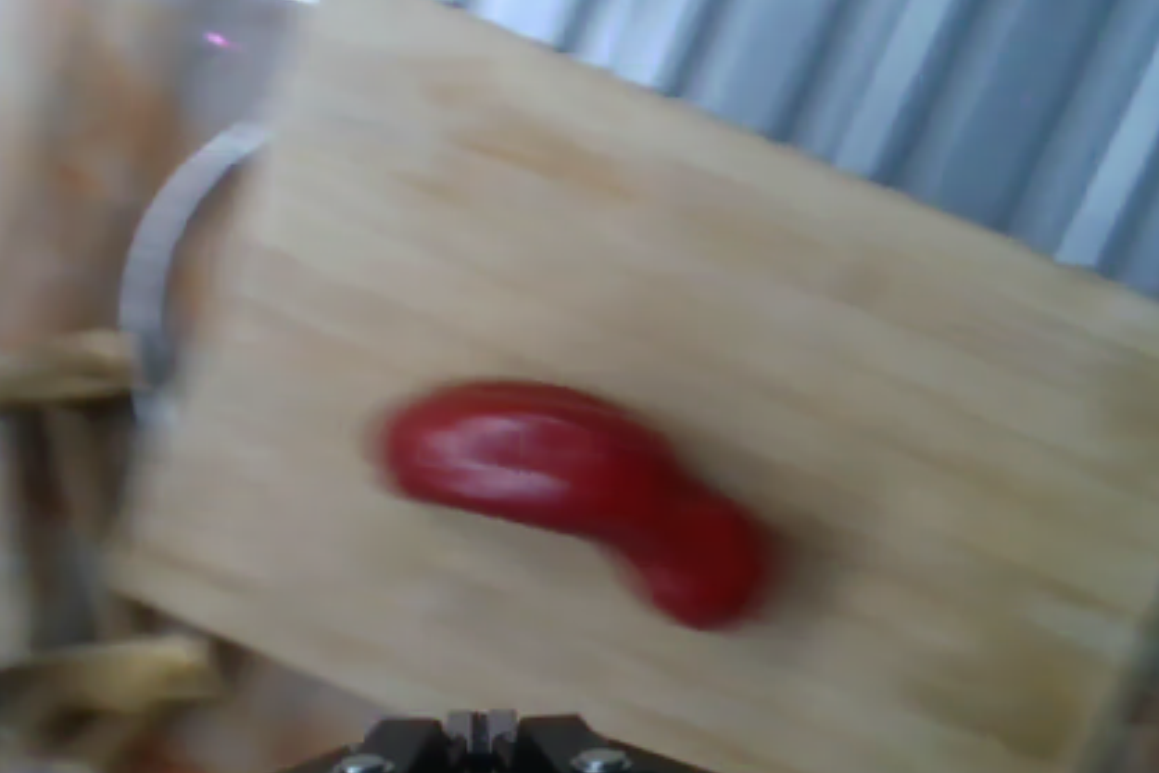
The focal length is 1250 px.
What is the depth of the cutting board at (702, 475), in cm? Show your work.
Physical span: about 33.6 cm
Endpoints: (223, 276), (1139, 657)
Span in pixels = sqrt((1139 - 223)^2 + (657 - 276)^2) = 992 px
Distance = focal length * physical span / span in pixels = 1250 * 33.6 / 992 = 42.3 cm
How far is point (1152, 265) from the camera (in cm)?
42.5
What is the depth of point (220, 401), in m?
0.44
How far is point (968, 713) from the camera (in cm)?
43.1
